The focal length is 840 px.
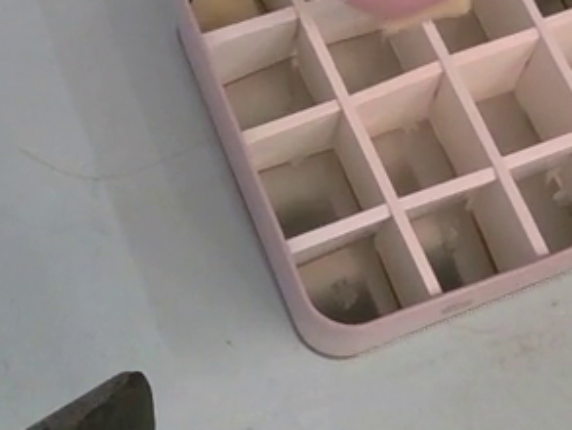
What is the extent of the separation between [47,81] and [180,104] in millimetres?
59

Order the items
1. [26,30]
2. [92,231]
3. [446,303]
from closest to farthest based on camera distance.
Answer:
1. [446,303]
2. [92,231]
3. [26,30]

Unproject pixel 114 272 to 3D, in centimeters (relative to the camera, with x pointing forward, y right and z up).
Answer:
(36.3, -7.1, -2.5)

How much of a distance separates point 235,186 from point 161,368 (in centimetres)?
8.5

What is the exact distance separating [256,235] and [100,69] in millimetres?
104

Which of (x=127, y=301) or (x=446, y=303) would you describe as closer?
(x=446, y=303)

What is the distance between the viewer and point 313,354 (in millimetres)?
353

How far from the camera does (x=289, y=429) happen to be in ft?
1.13

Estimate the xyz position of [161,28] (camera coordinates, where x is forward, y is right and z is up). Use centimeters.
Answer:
(40.2, -5.6, 8.5)

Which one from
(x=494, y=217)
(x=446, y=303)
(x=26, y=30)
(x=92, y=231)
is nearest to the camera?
(x=446, y=303)

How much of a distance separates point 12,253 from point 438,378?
18.7 cm

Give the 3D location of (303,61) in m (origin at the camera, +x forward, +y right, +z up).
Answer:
(0.366, 0.009, 0.065)

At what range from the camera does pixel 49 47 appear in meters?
0.40

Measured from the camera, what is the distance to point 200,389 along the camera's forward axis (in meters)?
0.35

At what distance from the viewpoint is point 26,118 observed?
385mm

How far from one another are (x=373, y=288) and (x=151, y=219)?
100mm

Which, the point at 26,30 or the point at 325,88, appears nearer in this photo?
the point at 325,88

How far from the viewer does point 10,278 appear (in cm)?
36.1

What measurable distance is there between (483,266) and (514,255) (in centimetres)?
3.0

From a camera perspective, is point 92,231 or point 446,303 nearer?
point 446,303

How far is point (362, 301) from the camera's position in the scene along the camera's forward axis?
1.176 feet

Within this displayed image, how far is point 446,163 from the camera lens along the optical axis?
0.38 m

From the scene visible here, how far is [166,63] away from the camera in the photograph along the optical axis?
39.6 centimetres
